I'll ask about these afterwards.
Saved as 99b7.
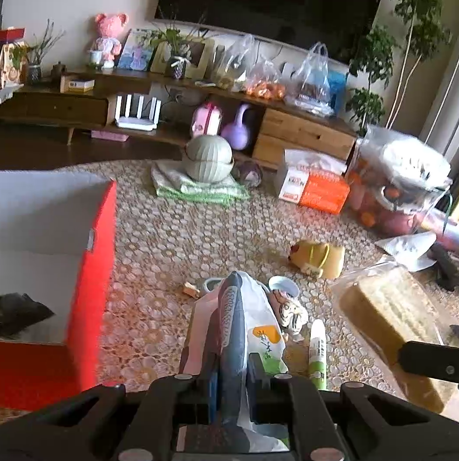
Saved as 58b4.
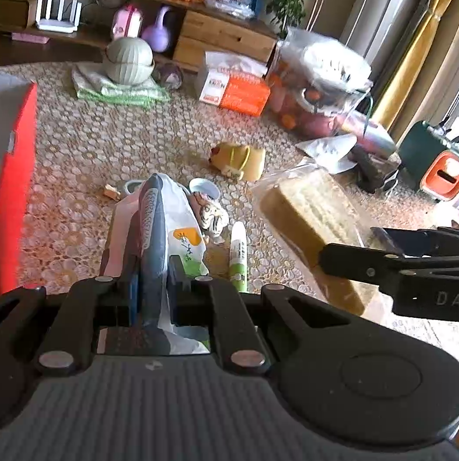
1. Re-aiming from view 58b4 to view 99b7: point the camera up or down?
Up
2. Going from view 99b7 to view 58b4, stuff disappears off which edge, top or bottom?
Top
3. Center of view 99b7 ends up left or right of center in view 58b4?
Left
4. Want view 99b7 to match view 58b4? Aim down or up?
Down
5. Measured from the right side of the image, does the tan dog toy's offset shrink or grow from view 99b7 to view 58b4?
Grow
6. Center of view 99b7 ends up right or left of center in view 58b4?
Left
